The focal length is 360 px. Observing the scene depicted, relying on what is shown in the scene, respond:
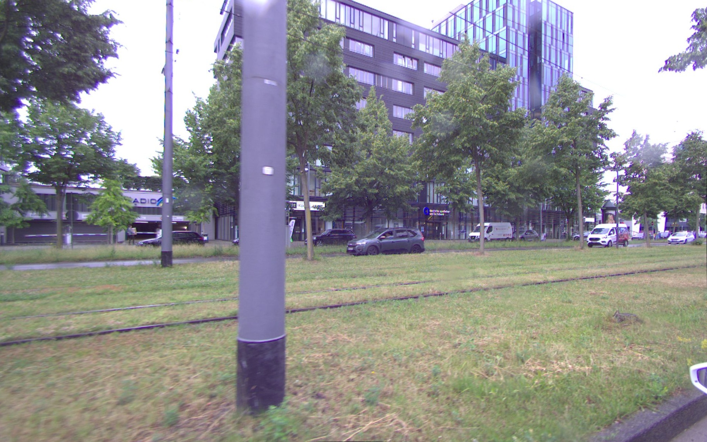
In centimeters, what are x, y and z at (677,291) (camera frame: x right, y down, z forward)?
(666, 136, 751)

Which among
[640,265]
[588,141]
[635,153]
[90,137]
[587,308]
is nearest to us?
[587,308]

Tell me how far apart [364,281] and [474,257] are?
9186 millimetres

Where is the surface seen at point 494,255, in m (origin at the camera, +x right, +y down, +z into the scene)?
(6.98, 1.53, 18.28)

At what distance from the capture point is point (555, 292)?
7.82 meters

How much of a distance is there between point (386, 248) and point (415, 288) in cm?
1106

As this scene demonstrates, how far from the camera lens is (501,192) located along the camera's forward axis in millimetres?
36724

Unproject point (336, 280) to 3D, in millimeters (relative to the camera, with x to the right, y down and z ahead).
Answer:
(-506, 1415, 9406)

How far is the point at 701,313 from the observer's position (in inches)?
221

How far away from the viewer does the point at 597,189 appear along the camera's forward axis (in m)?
41.8

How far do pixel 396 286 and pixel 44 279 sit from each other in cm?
941

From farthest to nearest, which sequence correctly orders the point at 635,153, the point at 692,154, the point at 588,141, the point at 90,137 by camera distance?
the point at 692,154, the point at 635,153, the point at 588,141, the point at 90,137

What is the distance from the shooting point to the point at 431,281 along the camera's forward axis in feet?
30.5

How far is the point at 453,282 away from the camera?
894 centimetres

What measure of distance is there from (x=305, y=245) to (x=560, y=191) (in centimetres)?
3992

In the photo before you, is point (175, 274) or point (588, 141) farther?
point (588, 141)

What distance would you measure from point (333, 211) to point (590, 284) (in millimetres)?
20738

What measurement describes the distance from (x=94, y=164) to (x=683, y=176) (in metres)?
50.1

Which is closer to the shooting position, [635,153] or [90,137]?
[90,137]

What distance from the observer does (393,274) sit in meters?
10.3

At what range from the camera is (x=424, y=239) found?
806 inches

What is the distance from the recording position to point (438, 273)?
34.9 ft
